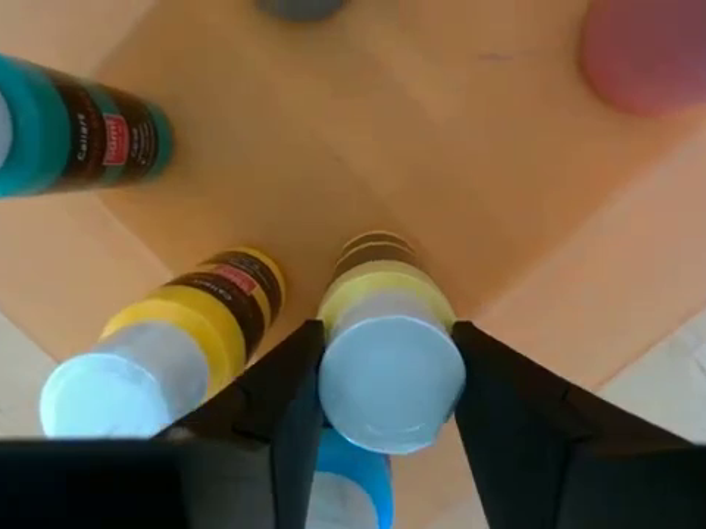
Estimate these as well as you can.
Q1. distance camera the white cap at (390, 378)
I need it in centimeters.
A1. I'd say 8.5 centimeters.

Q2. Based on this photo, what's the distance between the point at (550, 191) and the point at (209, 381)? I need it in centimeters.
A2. The distance is about 13.5 centimeters.

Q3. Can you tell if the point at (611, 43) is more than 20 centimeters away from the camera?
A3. Nope.

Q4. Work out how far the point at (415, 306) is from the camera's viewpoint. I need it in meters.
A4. Close to 0.092 meters.

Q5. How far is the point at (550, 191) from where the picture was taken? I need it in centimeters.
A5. Around 17.3 centimeters.

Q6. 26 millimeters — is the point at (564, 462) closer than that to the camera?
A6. Nope.

